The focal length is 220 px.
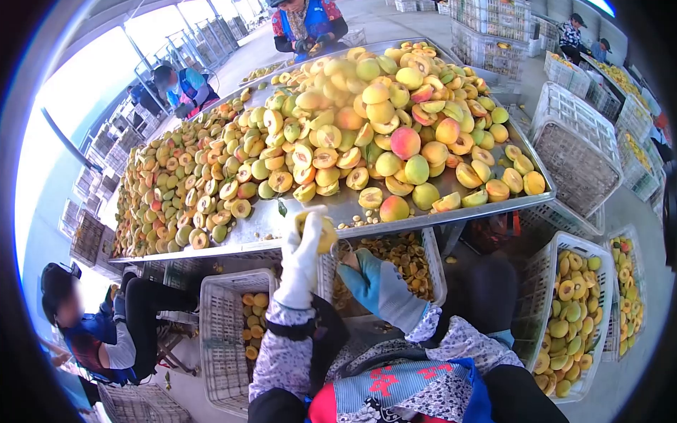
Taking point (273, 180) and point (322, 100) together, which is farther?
point (273, 180)

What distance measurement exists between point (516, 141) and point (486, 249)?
384 mm

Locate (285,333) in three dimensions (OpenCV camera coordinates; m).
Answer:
(-0.087, 0.195, 0.303)

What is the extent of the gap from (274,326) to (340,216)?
0.29 m

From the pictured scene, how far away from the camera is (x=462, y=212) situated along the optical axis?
0.37m

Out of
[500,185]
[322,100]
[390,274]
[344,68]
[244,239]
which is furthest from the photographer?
[244,239]

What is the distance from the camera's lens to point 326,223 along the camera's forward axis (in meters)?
0.35

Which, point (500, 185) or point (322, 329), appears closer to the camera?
point (322, 329)

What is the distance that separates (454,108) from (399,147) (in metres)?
0.17

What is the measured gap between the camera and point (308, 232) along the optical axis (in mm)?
331

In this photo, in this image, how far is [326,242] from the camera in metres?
0.35

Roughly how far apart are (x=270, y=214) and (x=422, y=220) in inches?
15.43

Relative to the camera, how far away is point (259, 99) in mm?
1137

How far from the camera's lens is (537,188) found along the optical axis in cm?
34.2

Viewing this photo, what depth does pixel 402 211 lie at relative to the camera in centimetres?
44.6

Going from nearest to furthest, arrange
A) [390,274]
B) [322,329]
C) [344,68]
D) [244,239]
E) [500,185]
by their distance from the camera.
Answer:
1. [390,274]
2. [322,329]
3. [500,185]
4. [344,68]
5. [244,239]

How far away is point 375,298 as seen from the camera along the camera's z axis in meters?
0.30

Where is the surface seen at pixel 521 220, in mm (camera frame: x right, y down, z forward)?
(753, 31, 663)

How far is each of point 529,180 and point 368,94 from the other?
424 mm

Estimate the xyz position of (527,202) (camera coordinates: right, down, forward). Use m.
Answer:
(0.409, -0.024, 0.342)

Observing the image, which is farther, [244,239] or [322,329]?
[244,239]

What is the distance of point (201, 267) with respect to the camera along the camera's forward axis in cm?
109.5

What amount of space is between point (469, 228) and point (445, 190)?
29.0 cm
